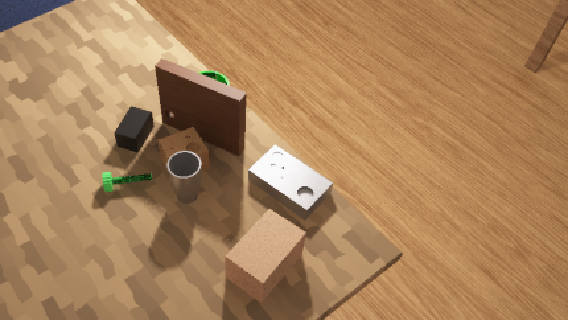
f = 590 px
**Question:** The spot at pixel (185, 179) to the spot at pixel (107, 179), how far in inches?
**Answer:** 6.7 inches.

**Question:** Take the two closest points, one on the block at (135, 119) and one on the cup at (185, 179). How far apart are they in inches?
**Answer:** 4.6 inches.

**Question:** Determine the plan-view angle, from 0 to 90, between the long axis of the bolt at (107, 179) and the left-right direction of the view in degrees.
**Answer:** 12 deg.

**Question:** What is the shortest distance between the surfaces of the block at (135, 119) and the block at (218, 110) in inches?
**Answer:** 0.8 inches.

